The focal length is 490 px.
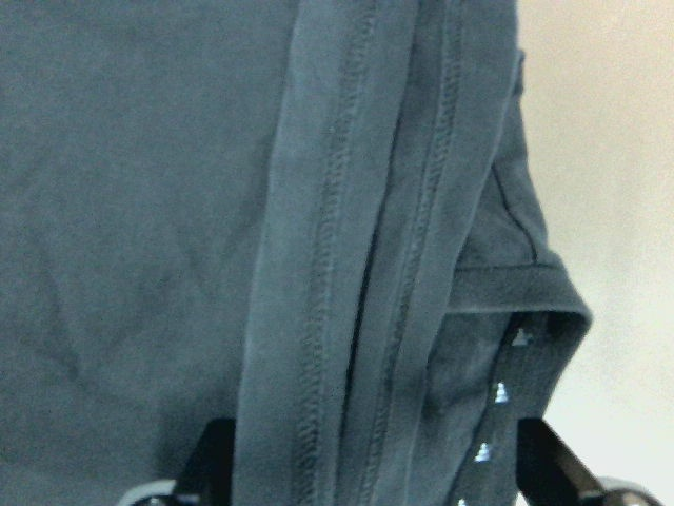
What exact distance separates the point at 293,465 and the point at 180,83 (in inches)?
4.67

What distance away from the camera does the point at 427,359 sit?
0.140m

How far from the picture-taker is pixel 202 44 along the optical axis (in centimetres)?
15.7

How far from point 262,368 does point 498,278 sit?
0.074 metres

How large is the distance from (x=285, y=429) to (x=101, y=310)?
6.5cm

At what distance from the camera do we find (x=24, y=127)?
14.6 centimetres

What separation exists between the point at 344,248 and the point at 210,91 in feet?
0.228

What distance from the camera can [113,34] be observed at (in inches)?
5.99

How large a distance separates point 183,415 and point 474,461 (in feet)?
0.295

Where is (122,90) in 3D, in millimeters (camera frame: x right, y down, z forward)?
(-67, -50, 152)

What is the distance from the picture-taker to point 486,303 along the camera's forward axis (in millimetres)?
143

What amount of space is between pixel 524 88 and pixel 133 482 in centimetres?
19.0

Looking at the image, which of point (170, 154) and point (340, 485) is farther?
point (170, 154)

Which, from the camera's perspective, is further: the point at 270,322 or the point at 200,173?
the point at 200,173

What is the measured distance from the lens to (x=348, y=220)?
0.443 feet

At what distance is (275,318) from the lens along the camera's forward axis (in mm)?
131

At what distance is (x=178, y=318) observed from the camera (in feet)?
0.478

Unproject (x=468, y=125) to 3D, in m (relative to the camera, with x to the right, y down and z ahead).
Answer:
(0.039, -0.037, 0.145)

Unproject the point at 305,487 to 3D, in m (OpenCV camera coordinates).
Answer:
(-0.008, 0.060, 0.123)

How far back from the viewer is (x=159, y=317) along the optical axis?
0.145 m
